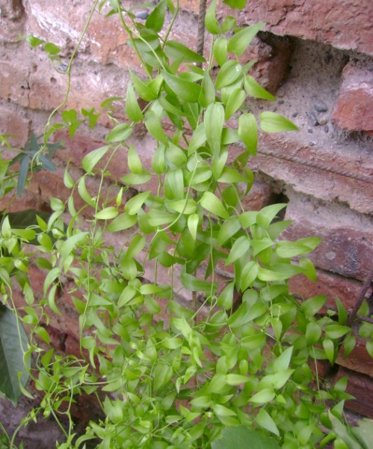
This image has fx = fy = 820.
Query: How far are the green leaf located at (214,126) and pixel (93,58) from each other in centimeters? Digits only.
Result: 32
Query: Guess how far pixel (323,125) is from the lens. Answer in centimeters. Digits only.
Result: 85
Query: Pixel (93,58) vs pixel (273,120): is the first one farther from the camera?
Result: Yes
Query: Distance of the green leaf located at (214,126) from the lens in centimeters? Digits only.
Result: 70
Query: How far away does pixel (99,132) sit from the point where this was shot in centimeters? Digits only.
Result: 101
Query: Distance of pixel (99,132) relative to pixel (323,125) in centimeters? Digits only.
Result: 30
